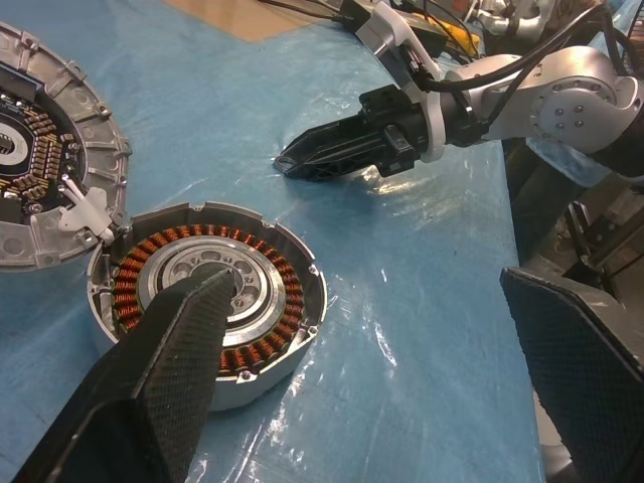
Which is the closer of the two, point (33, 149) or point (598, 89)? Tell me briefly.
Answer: Measured from the camera, the closer of point (33, 149) and point (598, 89) is point (33, 149).
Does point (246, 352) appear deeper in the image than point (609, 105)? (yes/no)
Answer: no
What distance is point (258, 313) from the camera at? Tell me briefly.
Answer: From the lens, point (258, 313) is about 158 mm away.
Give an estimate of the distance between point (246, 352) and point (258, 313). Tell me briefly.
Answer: From point (246, 352) to point (258, 313) it is 18 mm.
